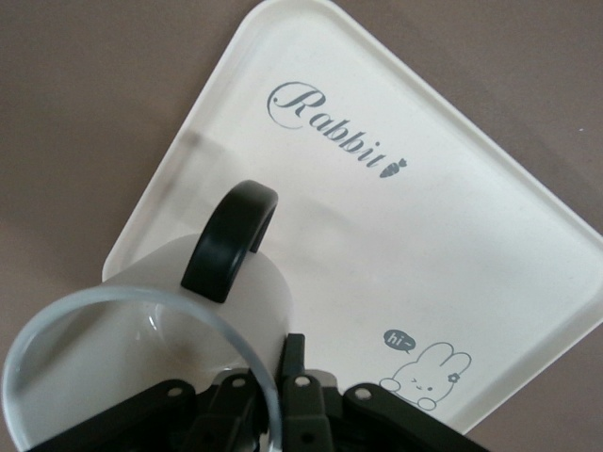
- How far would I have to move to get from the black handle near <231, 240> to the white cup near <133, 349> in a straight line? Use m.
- Around 0.104 m.
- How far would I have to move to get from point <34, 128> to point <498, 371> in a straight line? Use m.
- Around 0.354 m.
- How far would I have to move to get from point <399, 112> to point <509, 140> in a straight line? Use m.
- Around 0.071 m.
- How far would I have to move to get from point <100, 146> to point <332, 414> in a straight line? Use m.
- Around 0.186 m.
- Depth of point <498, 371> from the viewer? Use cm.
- Maybe 28.4 cm.
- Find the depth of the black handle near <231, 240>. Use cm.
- About 11.3 cm from the camera.
